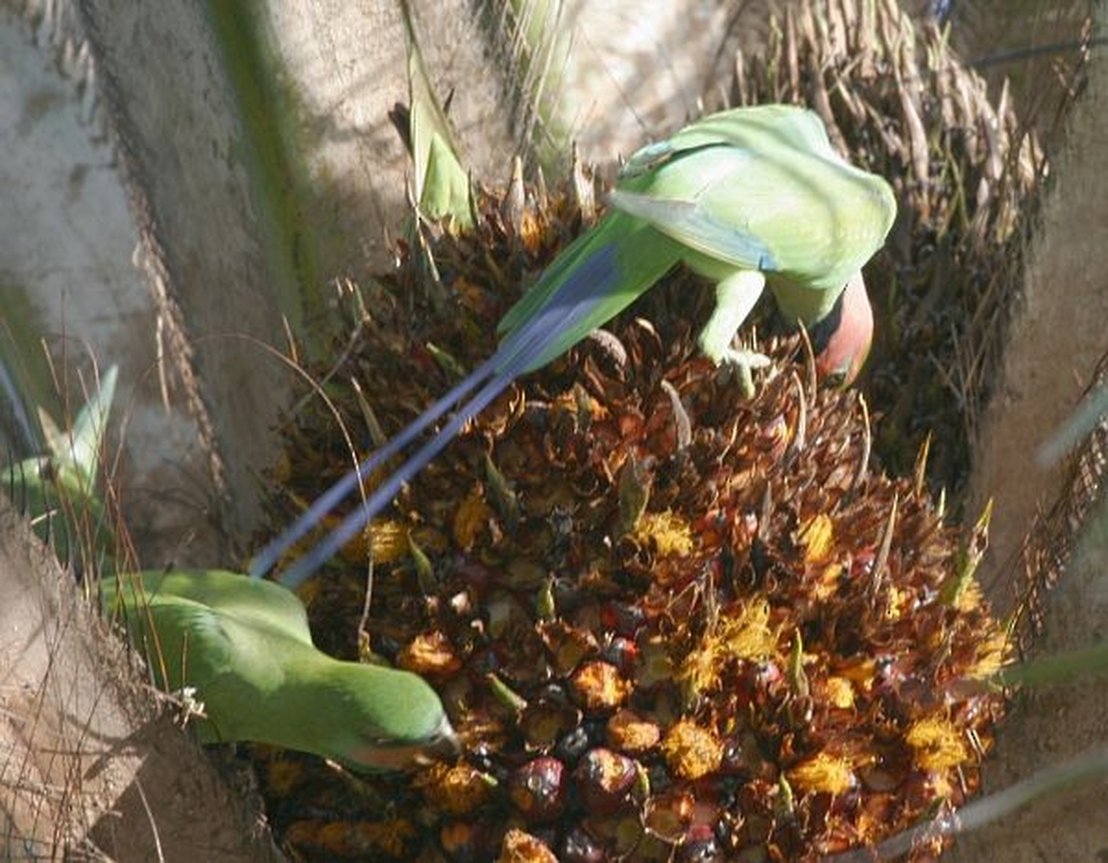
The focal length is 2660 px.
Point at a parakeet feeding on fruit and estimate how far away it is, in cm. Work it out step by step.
Location: (650, 228)
Endpoints: (252, 566), (867, 172)
Apparent size = √((867 - 252)² + (566 - 172)²) = 730 px
Physical size ≈ 29.0 cm
Distance = focal length × physical size / apparent size = 2660 × 29.0 / 730 = 105.7 cm
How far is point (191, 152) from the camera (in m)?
1.178
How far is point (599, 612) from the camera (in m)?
0.958
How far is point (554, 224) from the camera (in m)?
1.060
